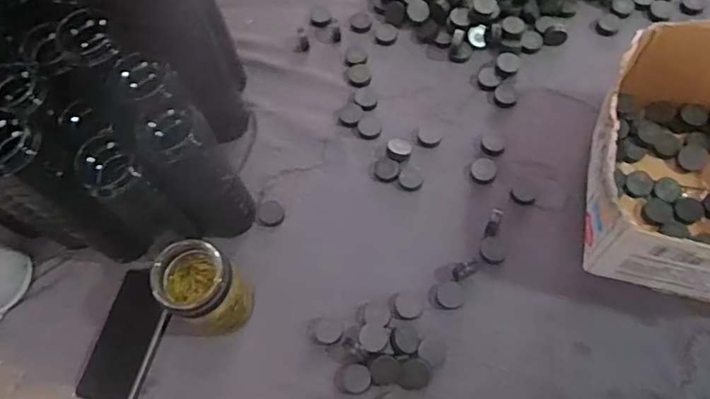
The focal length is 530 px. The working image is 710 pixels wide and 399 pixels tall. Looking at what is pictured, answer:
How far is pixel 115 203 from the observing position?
0.544 meters

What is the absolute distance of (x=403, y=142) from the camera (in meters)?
0.726

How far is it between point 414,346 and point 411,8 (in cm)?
50.2

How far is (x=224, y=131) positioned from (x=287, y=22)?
24.0 cm

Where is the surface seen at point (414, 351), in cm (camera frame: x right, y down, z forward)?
(6.7, 17.3, 60.3)

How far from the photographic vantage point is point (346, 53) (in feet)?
2.648

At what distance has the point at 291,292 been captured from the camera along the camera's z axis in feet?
2.129

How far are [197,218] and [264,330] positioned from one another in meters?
0.156

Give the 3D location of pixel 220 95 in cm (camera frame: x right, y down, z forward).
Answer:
(-17.1, -13.3, 67.3)

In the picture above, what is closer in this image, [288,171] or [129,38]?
[129,38]

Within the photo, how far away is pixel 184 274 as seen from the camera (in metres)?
0.586

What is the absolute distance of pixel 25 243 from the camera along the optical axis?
67.8 centimetres

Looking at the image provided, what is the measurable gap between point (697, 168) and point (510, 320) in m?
0.326

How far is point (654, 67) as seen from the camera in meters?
0.654

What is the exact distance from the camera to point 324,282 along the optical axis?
65.6 centimetres

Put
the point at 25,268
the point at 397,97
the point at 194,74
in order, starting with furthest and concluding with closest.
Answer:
1. the point at 397,97
2. the point at 25,268
3. the point at 194,74

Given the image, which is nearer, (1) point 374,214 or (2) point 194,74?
(2) point 194,74

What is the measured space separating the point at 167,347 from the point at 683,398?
22.54 inches

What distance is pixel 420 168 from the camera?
716mm

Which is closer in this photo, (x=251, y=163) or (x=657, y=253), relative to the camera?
(x=657, y=253)

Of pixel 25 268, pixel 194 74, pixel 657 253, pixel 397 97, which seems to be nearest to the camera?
pixel 657 253

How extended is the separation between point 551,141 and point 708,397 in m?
0.352

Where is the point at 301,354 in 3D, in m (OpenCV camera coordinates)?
(-0.063, 0.184, 0.628)
